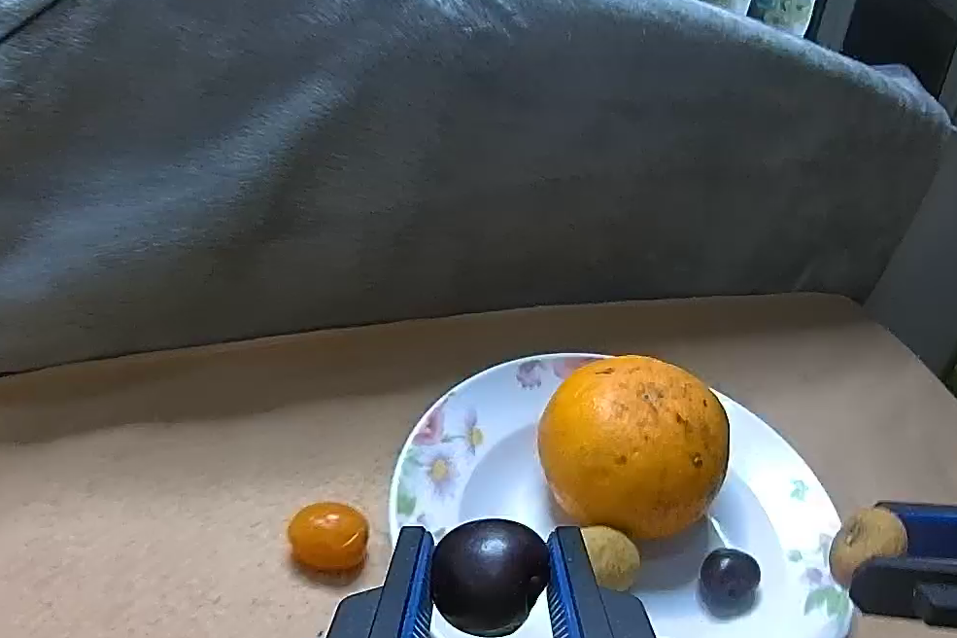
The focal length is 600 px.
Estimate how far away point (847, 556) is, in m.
0.147
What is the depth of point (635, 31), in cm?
22.3
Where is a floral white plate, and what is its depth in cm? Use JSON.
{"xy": [466, 462], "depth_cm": 22.3}
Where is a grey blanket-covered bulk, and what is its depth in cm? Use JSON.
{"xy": [305, 119], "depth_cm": 19.5}
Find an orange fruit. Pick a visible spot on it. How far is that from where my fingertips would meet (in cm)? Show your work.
Where the fingertips would meet: pixel (489, 547), depth ≈ 13.1 cm
Orange fruit: pixel (634, 435), depth ≈ 19.6 cm
Ahead = object depth − fingertip depth = 19.6 − 13.1 = 6.5 cm
Right of the fingertips ≈ 4.8 cm
Down from the fingertips ≈ -2.0 cm
Total distance = √(ahead² + right² + down²) = √(6.5² + 4.8² + (-2.0)²) = 8.3 cm
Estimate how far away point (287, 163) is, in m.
0.200
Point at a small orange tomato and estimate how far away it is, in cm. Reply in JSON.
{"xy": [326, 536], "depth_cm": 19.1}
